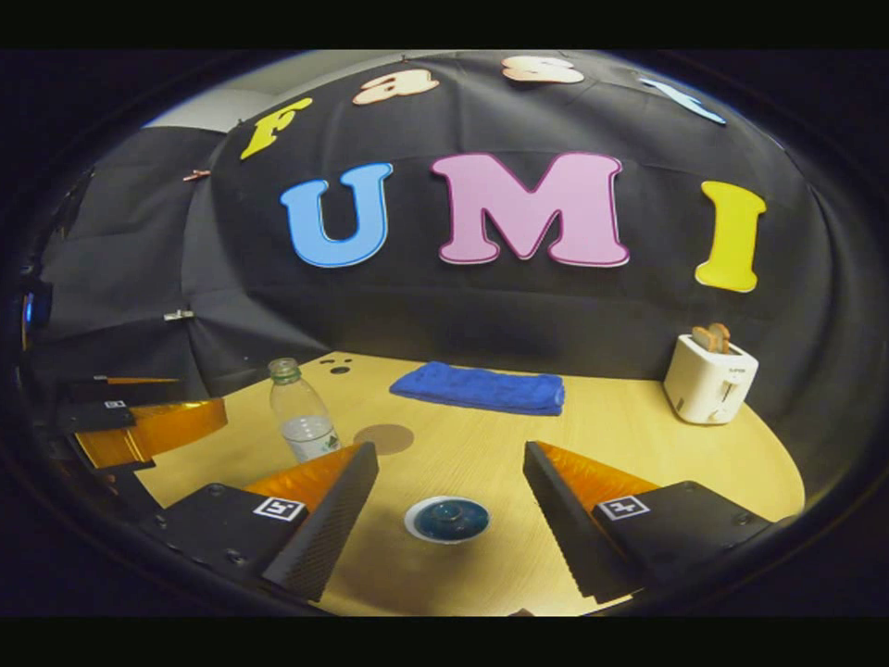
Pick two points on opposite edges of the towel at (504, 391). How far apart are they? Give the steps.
True size ≈ 38.0 cm
Opposite edges: (396, 380), (564, 398)
Apparent size = √((564 - 396)² + (398 - 380)²) = 169 px
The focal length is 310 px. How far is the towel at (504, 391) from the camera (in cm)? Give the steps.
Depth = focal length · true size / apparent size = 310 · 38.0 / 169 = 69.7 cm
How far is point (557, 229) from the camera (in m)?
0.508
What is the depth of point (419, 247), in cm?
61.8
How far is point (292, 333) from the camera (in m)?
0.903
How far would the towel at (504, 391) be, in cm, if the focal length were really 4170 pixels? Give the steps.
Depth = focal length · true size / apparent size = 4170 · 38.0 / 169 = 937.6 cm
